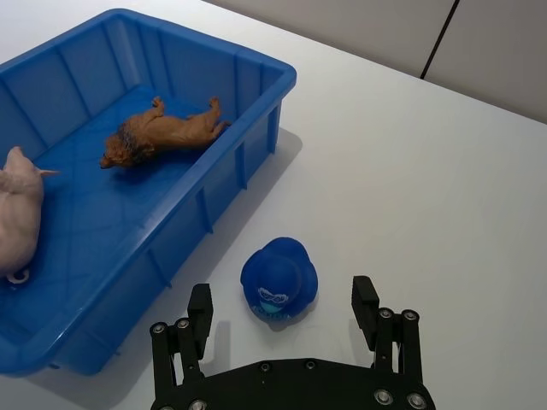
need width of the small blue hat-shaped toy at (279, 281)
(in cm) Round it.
5 centimeters.
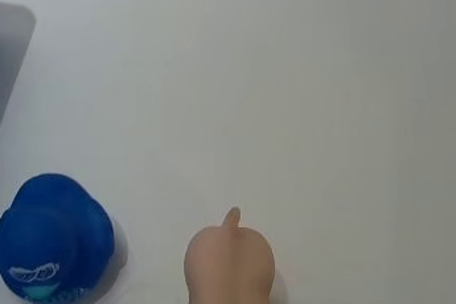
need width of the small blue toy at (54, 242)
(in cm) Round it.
4 centimeters.
